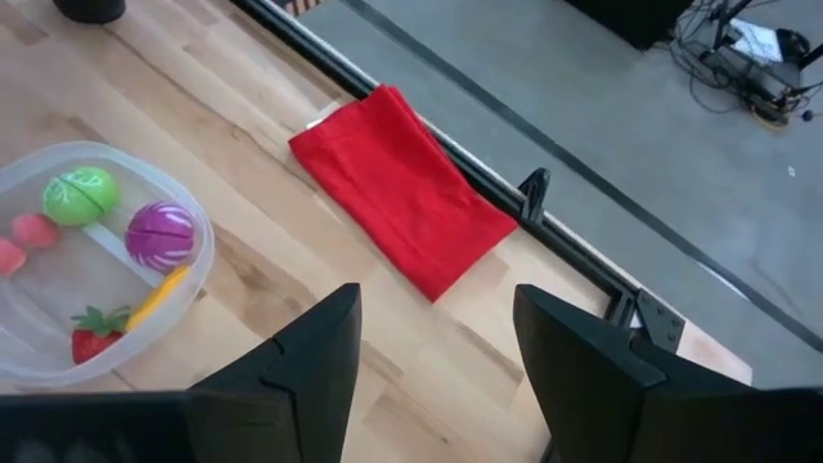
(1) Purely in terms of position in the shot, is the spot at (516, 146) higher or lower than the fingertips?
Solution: higher
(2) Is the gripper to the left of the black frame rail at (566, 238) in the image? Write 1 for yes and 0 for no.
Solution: 1
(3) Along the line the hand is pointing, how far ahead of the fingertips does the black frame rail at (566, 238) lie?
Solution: 13.2 in
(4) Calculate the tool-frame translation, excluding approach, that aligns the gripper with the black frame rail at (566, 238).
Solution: right 6.4 in, down 4.5 in
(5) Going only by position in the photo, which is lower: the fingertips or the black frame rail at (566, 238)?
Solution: the fingertips
